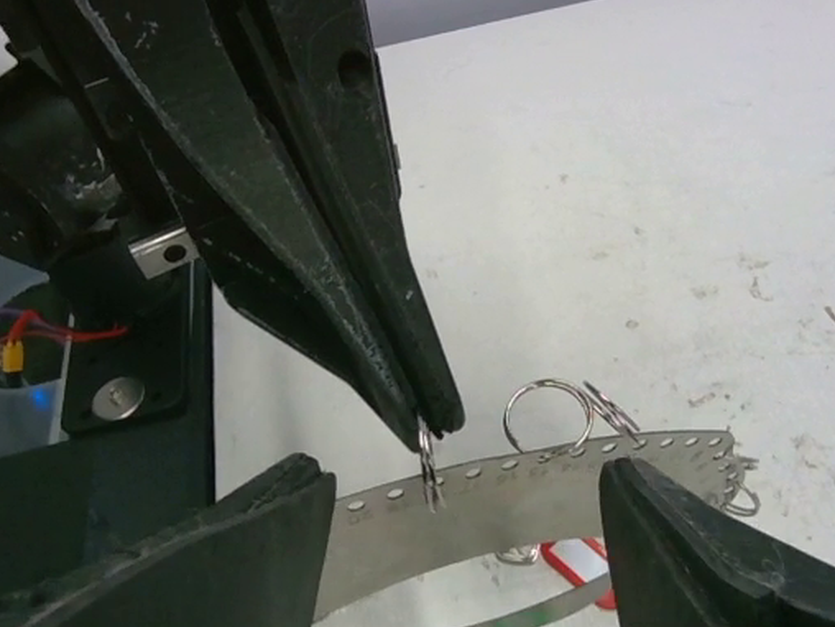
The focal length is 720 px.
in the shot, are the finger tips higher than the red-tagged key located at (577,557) yes
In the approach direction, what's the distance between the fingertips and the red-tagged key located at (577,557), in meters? 0.07
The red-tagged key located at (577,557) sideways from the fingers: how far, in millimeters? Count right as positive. 49
